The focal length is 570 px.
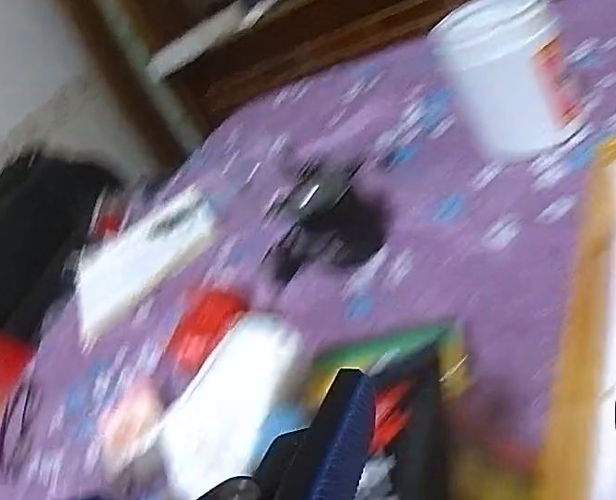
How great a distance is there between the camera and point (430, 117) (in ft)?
1.697

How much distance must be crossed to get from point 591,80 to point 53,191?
4.823ft

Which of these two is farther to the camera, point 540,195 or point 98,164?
point 98,164

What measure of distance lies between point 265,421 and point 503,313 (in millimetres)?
133

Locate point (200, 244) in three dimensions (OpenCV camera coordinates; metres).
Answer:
(-0.112, -0.005, 0.575)

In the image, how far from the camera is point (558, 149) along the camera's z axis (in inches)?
14.52

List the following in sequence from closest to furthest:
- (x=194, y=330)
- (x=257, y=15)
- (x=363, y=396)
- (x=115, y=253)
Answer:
(x=363, y=396) < (x=194, y=330) < (x=115, y=253) < (x=257, y=15)

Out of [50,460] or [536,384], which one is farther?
[50,460]

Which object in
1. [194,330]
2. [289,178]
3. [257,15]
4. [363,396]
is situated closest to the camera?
[363,396]

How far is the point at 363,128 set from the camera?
22.92 inches

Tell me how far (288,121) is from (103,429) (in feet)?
1.587

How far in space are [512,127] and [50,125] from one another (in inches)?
71.06

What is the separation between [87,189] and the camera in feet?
5.166

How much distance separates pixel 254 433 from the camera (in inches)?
9.73

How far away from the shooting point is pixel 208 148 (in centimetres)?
85.6

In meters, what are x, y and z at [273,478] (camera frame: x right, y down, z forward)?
(-0.008, 0.038, 0.090)

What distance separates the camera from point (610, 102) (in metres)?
0.379

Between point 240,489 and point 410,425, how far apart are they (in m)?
0.098

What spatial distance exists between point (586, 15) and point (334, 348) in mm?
487

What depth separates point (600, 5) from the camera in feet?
1.764

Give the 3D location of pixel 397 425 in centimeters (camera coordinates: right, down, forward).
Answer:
(2.6, 5.6, 17.4)

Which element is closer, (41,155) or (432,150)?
(432,150)

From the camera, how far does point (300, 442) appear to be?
100 mm
